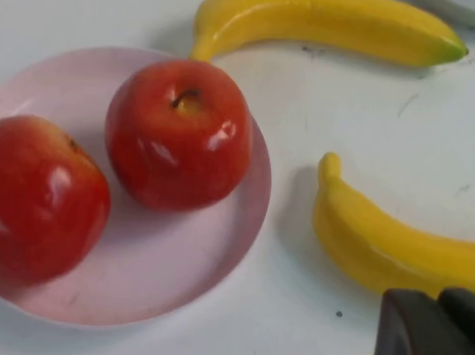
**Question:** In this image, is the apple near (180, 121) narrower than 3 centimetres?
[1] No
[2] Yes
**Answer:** 1

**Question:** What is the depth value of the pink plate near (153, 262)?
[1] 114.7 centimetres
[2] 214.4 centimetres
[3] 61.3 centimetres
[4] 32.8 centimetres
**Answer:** 4

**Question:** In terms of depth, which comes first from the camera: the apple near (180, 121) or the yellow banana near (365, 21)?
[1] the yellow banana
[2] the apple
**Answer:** 2

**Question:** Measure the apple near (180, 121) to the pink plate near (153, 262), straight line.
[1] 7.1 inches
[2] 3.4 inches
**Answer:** 2

